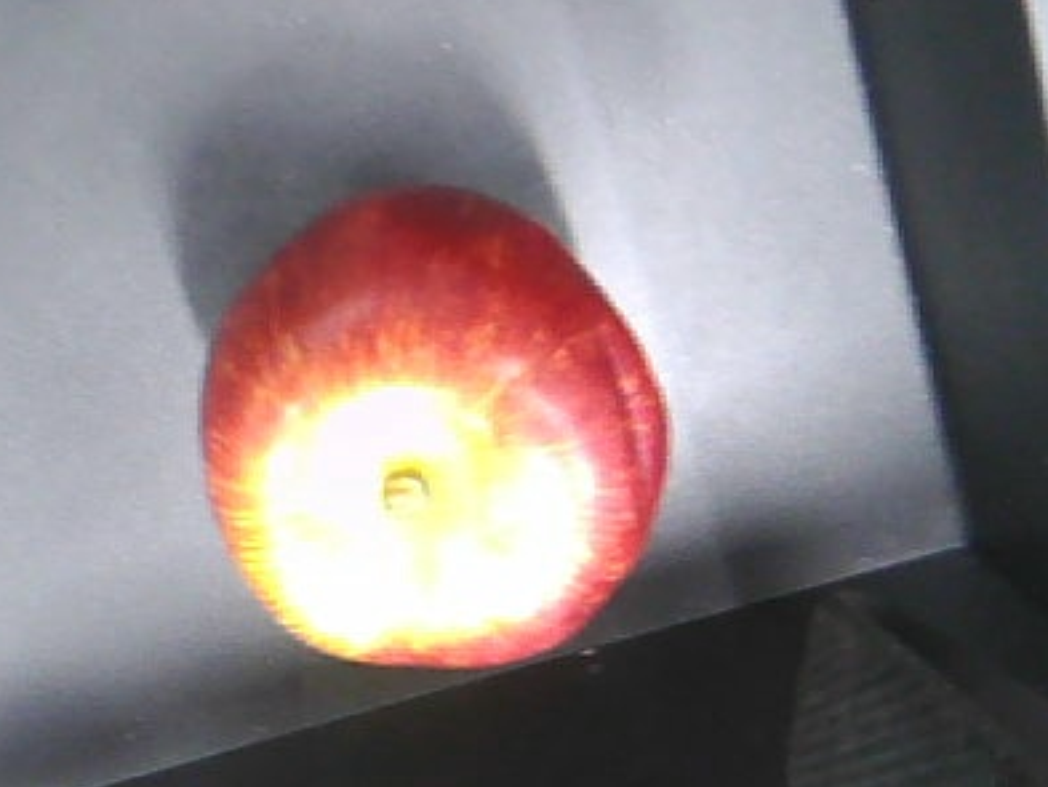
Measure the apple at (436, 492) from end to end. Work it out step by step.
Actual size: about 7.2 cm
Opposite edges: (436, 188), (436, 665)
Size in the image = 665 - 188 = 477 px
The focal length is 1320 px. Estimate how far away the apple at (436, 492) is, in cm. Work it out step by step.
Distance = focal length * actual size / size in the image = 1320 * 7.2 / 477 = 19.9 cm
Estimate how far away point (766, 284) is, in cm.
24.8
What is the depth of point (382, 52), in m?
0.24
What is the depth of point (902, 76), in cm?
21.9
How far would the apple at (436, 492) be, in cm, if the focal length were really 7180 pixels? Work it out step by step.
Distance = focal length * actual size / size in the image = 7180 * 7.2 / 477 = 108.4 cm
